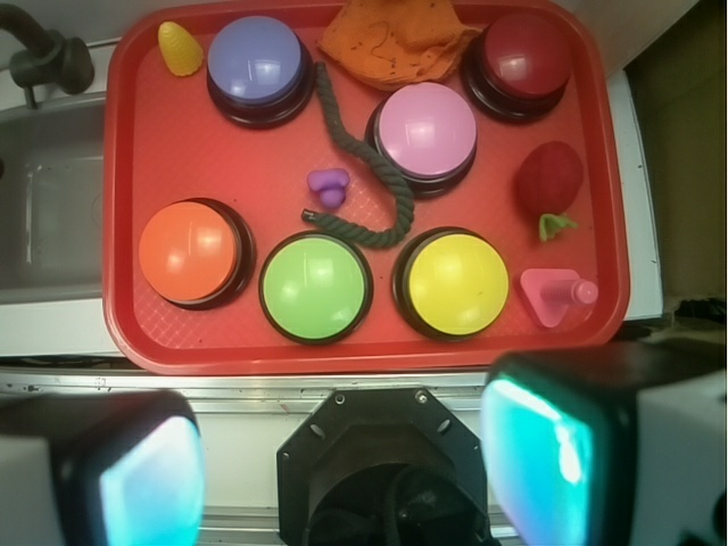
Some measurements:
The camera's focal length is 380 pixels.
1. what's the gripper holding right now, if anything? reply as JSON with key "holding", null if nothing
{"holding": null}
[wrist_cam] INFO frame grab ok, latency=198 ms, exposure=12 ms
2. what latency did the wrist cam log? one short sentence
The logged latency was 198 ms.
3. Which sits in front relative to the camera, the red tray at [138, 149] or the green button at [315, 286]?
the green button
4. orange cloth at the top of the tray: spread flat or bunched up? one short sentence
The orange cloth is bunched up.
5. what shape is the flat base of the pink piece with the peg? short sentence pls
Its base is a triangle with rounded corners.
